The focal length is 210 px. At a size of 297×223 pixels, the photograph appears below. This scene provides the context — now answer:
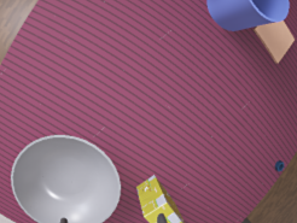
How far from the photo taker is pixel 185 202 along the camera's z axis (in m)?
0.350

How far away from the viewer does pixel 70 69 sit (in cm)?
27.6

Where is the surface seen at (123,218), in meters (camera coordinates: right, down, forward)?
(-0.039, 0.184, 0.333)

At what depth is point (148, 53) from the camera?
0.962 ft

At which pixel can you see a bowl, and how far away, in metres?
(65, 182), 0.298 metres

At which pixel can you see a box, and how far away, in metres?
(160,205), 0.254 metres

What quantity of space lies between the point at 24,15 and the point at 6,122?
1.010m

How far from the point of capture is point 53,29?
26.1 centimetres

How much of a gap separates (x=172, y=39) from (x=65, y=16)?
0.490ft

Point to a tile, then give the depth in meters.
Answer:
(275,39), 0.323 meters

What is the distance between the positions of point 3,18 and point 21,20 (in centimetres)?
12.1

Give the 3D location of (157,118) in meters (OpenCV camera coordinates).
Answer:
(0.013, 0.010, 0.312)

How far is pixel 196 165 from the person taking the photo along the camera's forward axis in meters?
0.340

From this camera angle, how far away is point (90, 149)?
0.279m

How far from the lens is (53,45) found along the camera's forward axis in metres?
0.265

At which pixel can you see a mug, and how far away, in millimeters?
(237, 3), 230 millimeters

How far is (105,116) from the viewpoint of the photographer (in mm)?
297
